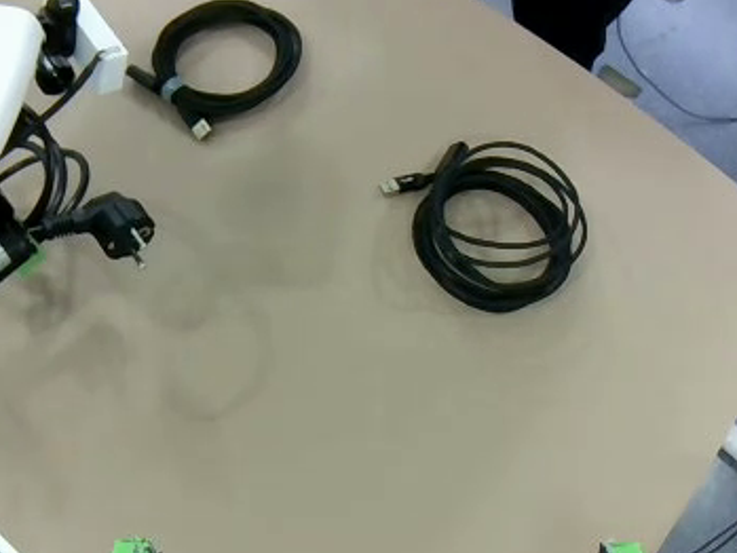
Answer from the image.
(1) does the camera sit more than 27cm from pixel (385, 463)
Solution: Yep
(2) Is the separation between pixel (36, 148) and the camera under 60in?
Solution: Yep
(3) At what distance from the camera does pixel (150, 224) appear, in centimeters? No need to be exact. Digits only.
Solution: 48
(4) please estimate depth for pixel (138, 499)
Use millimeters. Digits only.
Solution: 492
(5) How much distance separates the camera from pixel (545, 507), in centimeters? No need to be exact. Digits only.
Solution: 51
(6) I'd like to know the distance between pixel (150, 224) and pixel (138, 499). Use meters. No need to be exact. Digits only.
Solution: 0.19
